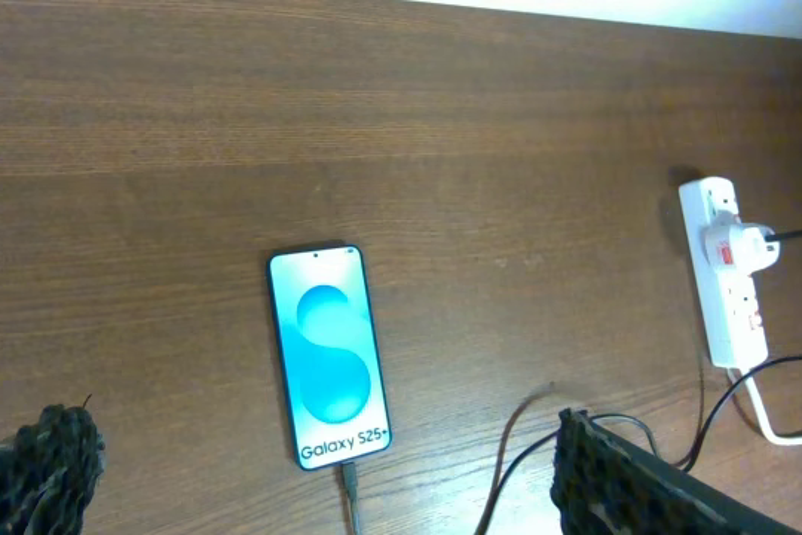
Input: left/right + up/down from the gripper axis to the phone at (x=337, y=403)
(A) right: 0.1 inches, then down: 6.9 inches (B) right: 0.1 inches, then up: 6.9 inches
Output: A
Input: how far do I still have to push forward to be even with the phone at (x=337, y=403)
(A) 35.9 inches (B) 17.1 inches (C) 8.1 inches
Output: C
